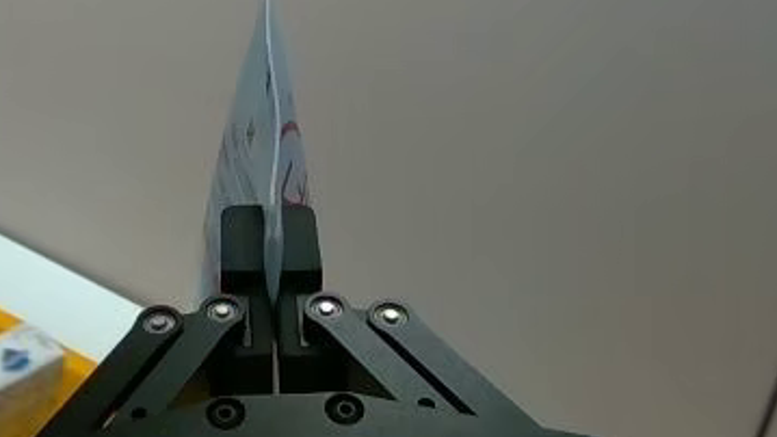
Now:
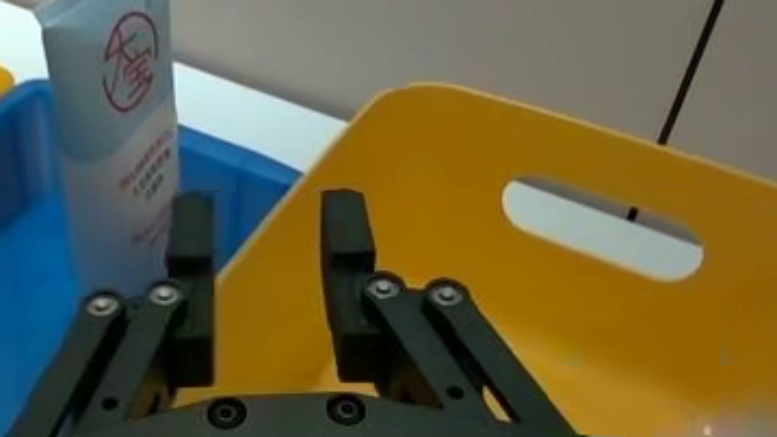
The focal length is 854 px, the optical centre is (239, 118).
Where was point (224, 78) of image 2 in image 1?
hidden
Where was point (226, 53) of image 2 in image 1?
hidden
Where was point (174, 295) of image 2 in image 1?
on the gripper
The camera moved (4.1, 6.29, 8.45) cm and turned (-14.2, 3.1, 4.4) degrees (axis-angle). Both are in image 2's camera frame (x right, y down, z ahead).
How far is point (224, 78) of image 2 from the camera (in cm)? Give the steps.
Match in image 1: hidden, so can't triangulate
Depth ≈ 56.2 cm
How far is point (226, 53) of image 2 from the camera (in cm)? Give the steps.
Match in image 1: hidden, so can't triangulate
Depth ≈ 54.7 cm
